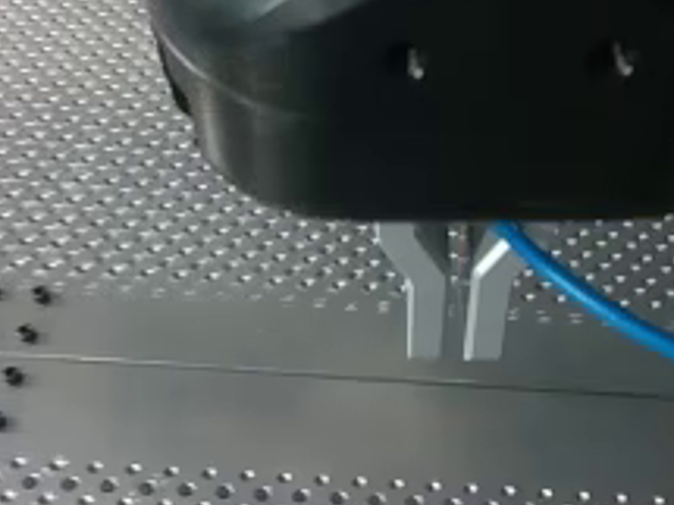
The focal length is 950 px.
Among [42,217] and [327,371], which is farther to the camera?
[42,217]

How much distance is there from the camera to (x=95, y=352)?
55.7 cm

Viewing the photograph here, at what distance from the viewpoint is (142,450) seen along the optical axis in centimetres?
51.3

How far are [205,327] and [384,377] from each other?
112mm

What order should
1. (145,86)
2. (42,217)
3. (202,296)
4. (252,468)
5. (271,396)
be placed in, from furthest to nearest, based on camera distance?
1. (145,86)
2. (42,217)
3. (202,296)
4. (271,396)
5. (252,468)

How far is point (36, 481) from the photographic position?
502 mm

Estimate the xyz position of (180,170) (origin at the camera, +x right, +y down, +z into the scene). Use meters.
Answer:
(-0.108, -0.056, 0.667)

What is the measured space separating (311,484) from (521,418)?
0.126 m

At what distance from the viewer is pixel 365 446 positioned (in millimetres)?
517

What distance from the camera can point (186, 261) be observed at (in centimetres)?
60.8

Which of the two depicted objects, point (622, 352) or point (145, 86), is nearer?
point (622, 352)

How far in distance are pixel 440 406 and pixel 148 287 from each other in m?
0.195

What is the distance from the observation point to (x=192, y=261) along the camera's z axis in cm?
60.9

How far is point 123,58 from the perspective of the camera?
75.2cm

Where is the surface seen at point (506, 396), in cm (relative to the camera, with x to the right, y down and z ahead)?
(9.8, 8.3, 54.3)

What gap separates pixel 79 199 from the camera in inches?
25.39

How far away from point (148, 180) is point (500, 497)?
1.059 ft

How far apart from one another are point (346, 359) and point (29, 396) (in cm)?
17.8

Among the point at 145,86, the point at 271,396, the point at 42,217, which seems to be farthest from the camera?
the point at 145,86

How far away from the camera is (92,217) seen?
0.633 m

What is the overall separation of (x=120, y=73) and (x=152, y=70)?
0.076 ft

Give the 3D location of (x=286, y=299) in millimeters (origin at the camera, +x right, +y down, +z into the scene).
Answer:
(-31, 29, 589)

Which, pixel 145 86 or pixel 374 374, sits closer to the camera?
pixel 374 374
